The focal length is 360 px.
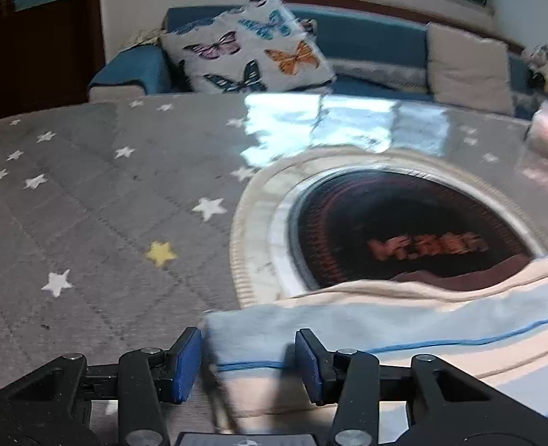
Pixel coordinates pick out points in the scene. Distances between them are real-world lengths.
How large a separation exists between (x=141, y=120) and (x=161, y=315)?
301 millimetres

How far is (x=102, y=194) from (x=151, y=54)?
1.228 meters

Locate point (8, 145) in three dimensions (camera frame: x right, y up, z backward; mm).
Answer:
(-334, 108, -360)

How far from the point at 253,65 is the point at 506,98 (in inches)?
61.15

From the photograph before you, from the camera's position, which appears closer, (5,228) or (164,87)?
(5,228)

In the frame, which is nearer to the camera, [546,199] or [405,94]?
[546,199]

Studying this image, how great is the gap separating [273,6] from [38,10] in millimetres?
1393

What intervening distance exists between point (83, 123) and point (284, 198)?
0.972 feet

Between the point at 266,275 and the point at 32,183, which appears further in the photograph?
the point at 32,183

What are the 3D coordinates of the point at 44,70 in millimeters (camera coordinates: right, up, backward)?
(-1357, 961, -1711)

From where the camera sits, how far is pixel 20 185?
11.33 inches

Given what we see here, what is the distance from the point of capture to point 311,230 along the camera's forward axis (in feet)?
0.886

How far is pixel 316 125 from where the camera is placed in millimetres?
417

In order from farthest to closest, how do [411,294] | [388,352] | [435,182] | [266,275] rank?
[435,182], [266,275], [411,294], [388,352]

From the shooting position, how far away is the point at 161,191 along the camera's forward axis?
0.289 metres

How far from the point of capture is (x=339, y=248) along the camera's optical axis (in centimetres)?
25.8

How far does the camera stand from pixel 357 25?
163.0cm

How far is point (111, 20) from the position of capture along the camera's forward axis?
1540 millimetres

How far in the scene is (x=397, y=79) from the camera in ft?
5.873

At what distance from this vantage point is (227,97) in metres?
0.488

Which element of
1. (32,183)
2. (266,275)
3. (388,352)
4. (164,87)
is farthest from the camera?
(164,87)

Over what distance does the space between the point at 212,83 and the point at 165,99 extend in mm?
904

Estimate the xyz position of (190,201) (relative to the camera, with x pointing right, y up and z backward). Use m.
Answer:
(-0.066, 0.017, -0.280)
